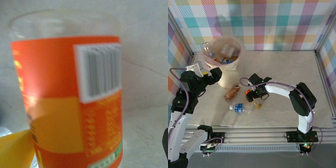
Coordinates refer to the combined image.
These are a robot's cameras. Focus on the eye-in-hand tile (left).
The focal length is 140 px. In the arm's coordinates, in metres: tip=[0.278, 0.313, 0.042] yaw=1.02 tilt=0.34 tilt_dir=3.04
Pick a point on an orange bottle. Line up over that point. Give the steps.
Orange bottle: at (71, 105)
Going straight down, the gripper lands at: (99, 136)
Error right in the image ≈ -0.010 m
Error up in the image ≈ 0.029 m
Image right, in the arm's axes = (cos(yaw), sin(yaw)) = (cos(1.02), sin(1.02)) = (0.523, 0.852)
Image up, in the arm's axes = (-sin(yaw), cos(yaw)) = (-0.852, 0.523)
Move = error right × image right + error up × image up = -0.010 × (0.523, 0.852) + 0.029 × (-0.852, 0.523) = (-0.030, 0.007) m
New position = tip + move = (0.278, 0.313) + (-0.030, 0.007) = (0.248, 0.320) m
Length of the move = √((-0.030)² + 0.007²) = 0.031 m
Lined up before the move (within 0.02 m)? 0.031 ≥ 0.02, so no
